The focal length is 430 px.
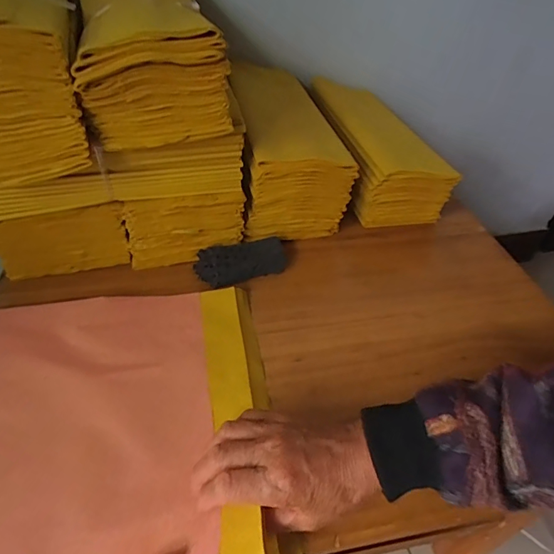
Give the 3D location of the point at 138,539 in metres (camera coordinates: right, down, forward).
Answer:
(-0.100, 0.190, 0.311)

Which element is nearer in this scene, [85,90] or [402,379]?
[85,90]

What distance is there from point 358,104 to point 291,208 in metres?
0.281

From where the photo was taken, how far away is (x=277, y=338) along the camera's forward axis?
0.473 meters

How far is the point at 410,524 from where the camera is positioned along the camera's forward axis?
13.49 inches

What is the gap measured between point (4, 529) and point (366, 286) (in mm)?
427

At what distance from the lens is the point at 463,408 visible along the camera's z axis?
11.70 inches

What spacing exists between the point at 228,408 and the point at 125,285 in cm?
22.6

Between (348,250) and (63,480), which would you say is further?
(348,250)

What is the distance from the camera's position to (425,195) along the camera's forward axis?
602 millimetres

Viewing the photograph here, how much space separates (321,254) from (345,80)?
1.276ft

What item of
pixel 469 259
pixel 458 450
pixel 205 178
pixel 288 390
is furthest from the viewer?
pixel 469 259

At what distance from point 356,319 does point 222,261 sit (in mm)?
175

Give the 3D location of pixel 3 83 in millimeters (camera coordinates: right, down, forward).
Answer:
(-230, -162, 360)

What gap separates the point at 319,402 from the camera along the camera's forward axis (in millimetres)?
420

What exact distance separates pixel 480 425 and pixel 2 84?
456 mm

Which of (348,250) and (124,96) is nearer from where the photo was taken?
(124,96)

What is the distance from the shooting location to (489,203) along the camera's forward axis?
1.205 metres

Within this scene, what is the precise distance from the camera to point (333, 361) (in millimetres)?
452

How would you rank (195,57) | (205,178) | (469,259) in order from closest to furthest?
1. (195,57)
2. (205,178)
3. (469,259)

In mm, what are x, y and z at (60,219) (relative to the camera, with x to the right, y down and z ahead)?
(-245, -65, 486)

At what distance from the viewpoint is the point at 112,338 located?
0.441 meters

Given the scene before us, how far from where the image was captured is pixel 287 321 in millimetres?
495
